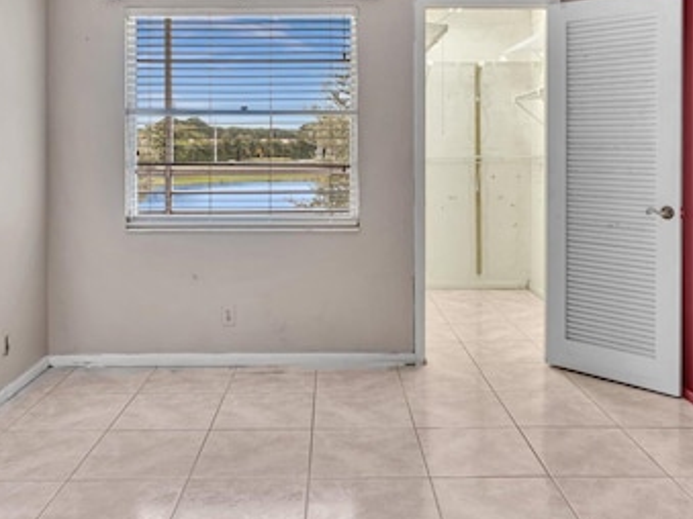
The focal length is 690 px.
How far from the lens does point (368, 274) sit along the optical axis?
3.98 metres

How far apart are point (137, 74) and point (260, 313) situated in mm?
1551

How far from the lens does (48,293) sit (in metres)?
3.95

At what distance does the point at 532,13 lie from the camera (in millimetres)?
5417

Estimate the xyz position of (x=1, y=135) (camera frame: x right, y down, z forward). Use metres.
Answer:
(-1.70, -0.61, 3.31)

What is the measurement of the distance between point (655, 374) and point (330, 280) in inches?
69.1

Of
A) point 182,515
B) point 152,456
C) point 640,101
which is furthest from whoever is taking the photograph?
point 640,101

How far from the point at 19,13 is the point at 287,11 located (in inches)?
55.7

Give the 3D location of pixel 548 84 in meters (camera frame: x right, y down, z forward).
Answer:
(1.12, -0.98, 3.75)

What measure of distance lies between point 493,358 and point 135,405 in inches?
80.4

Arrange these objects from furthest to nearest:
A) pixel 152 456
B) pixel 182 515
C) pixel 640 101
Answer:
pixel 640 101 > pixel 152 456 > pixel 182 515

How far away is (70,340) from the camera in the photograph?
157 inches

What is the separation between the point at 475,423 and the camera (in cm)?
322

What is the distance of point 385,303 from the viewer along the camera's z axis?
13.1 feet

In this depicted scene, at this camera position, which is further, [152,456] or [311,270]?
[311,270]

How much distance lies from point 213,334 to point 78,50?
1.80 metres

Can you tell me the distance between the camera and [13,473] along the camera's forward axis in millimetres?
2760

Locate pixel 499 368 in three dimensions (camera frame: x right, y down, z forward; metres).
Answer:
(0.86, 0.60, 4.00)

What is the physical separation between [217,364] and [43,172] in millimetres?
1468

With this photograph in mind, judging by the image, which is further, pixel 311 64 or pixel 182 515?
pixel 311 64

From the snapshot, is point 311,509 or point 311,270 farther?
point 311,270

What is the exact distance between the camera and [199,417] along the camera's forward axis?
3.30 metres

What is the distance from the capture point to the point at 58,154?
12.6ft
